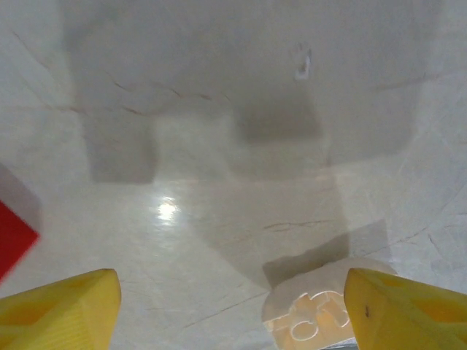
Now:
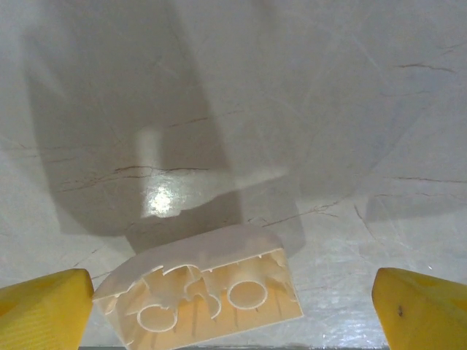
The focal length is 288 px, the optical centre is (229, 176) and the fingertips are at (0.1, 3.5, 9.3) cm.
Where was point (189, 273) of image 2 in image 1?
[325, 296]
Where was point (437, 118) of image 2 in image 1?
out of view
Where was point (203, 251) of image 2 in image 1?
[334, 279]
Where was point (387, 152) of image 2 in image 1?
[453, 198]
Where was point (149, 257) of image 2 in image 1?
[292, 287]
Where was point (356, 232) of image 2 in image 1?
[429, 253]
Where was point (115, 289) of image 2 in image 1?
[278, 313]
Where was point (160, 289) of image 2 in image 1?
[301, 309]
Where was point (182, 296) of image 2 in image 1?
[316, 313]
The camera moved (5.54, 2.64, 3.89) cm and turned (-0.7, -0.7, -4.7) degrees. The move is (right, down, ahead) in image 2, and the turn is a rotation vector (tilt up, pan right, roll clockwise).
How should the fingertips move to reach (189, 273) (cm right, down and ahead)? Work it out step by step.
Match in image 1: (325, 296)
Lens distortion: small
Corrected for the turn = (325, 296) rotated by (0.7, 0.7, 4.7) degrees = (318, 300)
Parallax in x = 318 - 189 = 129 px
Pixels from centre = 318 - 229 = 89 px
Depth = (focal length × move right - pixels from centre × move ahead) / parallax = (288 × 5.54 - 89 × 3.89) / 129 = (1595.52 - 346.21) / 129 = 1249.31 / 129 = 9.7 cm
Right of the camera = (x - centre x) × depth / focal length = (189 - 229) × 9.7 / 288 = -1.3 cm
Down from the camera = (y - centre y) × depth / focal length = (273 - 176) × 9.7 / 288 = 3.3 cm
From the fingertips = (right, down, depth) - fingertips = (-1.3, 3.3, 9.7) - (0.1, 3.5, 9.3) = (-1.4, -0.2, 0.4) cm
Between the fingers? yes
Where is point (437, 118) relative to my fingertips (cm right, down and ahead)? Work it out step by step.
Match in image 1: out of view, so can't triangulate
Estimated depth ≈ 9.5 cm
Right of the camera = (x - centre x) × depth / focal length = (437 - 229) × 9.5 / 288 = 6.9 cm
Down from the camera = (y - centre y) × depth / focal length = (118 - 176) × 9.5 / 288 = -1.9 cm
From the fingertips = (right, down, depth) - fingertips = (6.9, -1.9, 9.5) - (0.1, 3.5, 9.3) = (6.8, -5.4, 0.2) cm
Between the fingers? no
